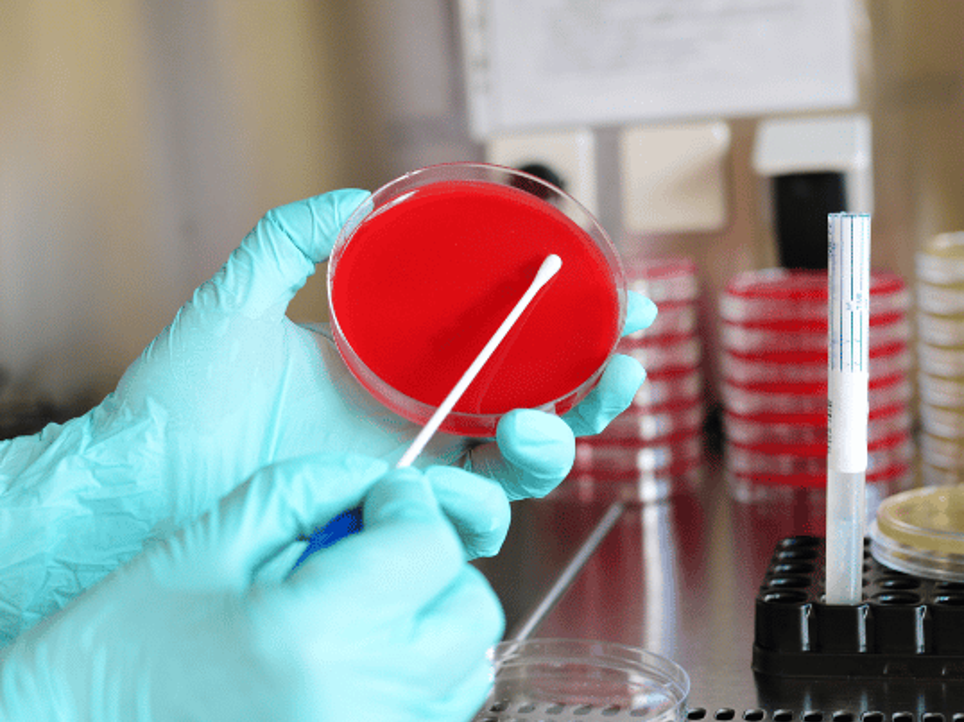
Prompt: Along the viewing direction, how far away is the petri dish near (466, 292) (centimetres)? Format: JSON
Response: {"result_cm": 55.9}

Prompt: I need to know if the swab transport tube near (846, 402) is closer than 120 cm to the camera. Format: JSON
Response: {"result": true}

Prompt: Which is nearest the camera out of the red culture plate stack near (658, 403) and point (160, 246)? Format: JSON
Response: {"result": "red culture plate stack near (658, 403)"}

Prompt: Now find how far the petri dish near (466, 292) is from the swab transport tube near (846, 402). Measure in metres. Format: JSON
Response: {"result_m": 0.125}

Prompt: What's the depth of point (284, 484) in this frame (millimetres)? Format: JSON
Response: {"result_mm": 506}

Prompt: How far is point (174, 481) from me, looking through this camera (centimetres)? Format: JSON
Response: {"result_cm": 60.6}

